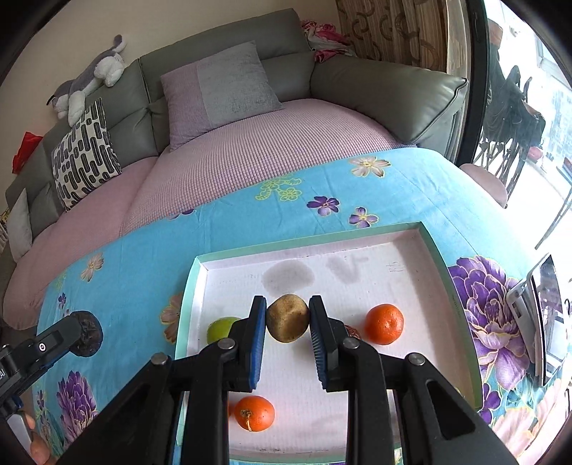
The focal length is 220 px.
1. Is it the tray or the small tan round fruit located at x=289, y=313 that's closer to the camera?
The small tan round fruit.
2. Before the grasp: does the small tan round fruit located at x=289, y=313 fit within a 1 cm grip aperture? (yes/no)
No.
